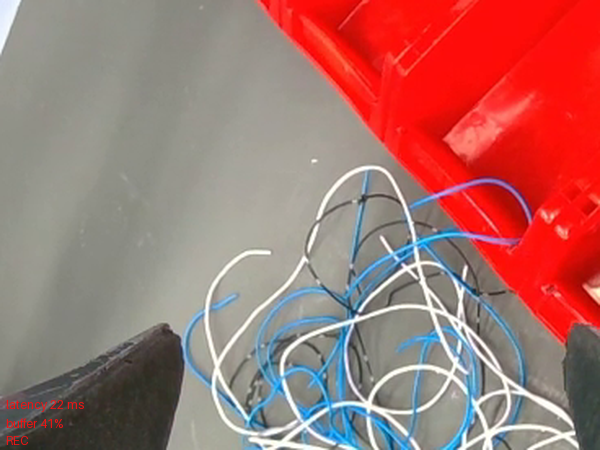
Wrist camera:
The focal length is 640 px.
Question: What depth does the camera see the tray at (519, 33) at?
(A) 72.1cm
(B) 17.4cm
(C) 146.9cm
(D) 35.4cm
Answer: D

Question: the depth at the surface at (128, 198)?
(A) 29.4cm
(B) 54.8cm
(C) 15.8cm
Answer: B

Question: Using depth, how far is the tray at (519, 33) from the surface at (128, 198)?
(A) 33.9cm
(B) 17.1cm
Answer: A

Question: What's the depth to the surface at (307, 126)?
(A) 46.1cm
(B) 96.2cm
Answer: A

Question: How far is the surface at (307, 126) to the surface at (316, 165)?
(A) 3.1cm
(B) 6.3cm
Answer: A

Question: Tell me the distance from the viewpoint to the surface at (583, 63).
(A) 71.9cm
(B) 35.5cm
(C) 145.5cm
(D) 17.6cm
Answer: B

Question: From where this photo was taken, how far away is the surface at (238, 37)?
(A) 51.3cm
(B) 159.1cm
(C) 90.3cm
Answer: A

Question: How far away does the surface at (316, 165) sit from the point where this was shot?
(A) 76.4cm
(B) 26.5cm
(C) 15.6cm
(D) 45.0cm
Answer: D

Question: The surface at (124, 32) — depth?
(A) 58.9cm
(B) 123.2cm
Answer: A

